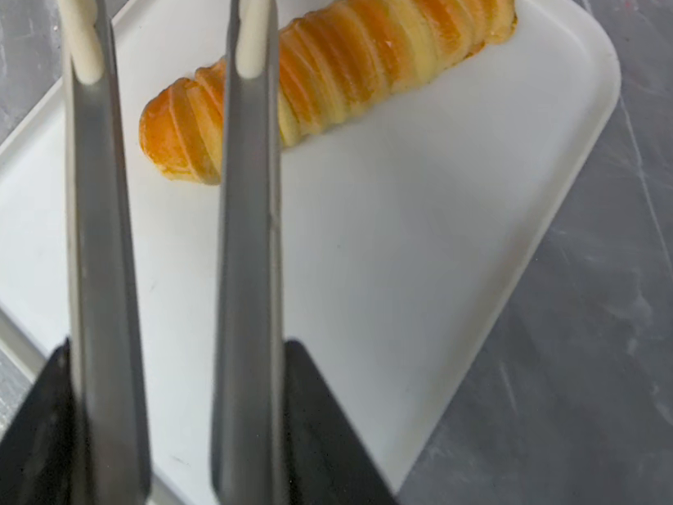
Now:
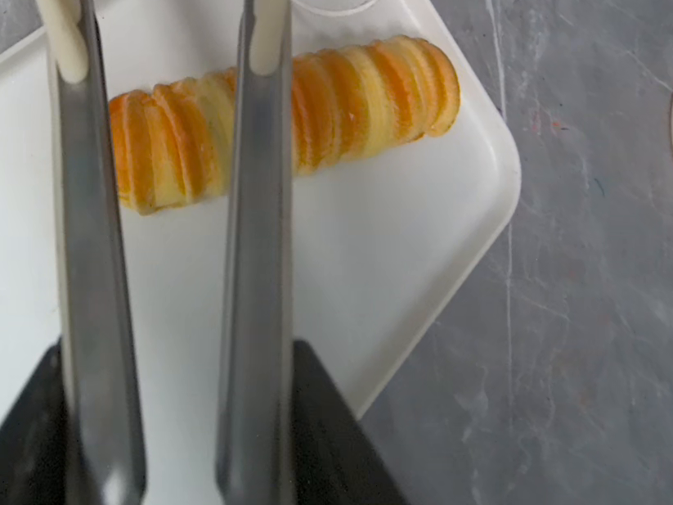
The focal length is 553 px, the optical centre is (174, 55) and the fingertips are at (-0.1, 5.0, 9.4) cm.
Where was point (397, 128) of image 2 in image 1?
[444, 42]
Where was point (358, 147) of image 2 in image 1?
[408, 73]
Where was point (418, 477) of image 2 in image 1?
[580, 400]
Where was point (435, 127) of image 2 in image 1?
[495, 32]
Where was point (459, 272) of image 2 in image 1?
[564, 178]
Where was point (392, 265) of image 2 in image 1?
[485, 186]
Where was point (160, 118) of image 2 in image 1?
[201, 94]
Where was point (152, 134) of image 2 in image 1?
[196, 110]
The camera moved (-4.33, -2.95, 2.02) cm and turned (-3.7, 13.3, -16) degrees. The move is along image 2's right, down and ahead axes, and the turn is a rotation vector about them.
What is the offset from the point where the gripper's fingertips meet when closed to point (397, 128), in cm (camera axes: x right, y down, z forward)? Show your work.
In image 1: (444, 42)
Lens distortion: small
Without the rotation = (444, 42) rotated by (3.7, -13.3, 16) degrees = (299, 61)
Parallax in x = 299 - 397 = -98 px
Pixels from centre = 299 - 174 = 125 px
Depth = (focal length · move right - pixels from centre · move ahead) / parallax = (553 · (-4.33) - 125 · 2.02) / (-98) = (-2394.49 - 252.5) / (-98) = -2646.99 / (-98) = 27.0 cm
Right of the camera ≈ 10.8 cm
Down from the camera ≈ 3.3 cm
Offset = (right, down, depth) - fingertips = (10.8, 3.3, 27.0) - (-0.1, 5.0, 9.4) = (10.9, -1.7, 17.6) cm
Is that point where the fingertips would close? no
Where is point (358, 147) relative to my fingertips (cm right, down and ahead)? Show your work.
In image 1: (408, 73)
Lens distortion: small
Without the rotation = (408, 73) rotated by (3.7, -13.3, 16) degrees = (261, 80)
Parallax in x = 261 - 358 = -97 px
Pixels from centre = 261 - 174 = 87 px
Depth = (focal length · move right - pixels from centre · move ahead) / parallax = (553 · (-4.33) - 87 · 2.02) / (-97) = (-2394.49 - 175.74) / (-97) = -2570.23 / (-97) = 26.5 cm
Right of the camera ≈ 8.8 cm
Down from the camera ≈ 4.2 cm
Offset = (right, down, depth) - fingertips = (8.8, 4.2, 26.5) - (-0.1, 5.0, 9.4) = (8.9, -0.8, 17.1) cm
Is that point where the fingertips would close? no
